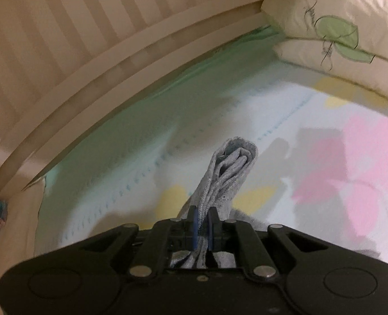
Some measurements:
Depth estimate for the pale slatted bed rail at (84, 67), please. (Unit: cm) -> 68 cm.
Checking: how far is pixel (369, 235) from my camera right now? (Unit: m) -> 0.23 m.
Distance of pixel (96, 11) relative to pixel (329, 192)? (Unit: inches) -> 36 in.
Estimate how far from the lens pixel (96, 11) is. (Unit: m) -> 0.61 m.
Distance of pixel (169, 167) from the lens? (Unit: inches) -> 20 in.
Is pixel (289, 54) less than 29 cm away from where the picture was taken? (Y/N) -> N.
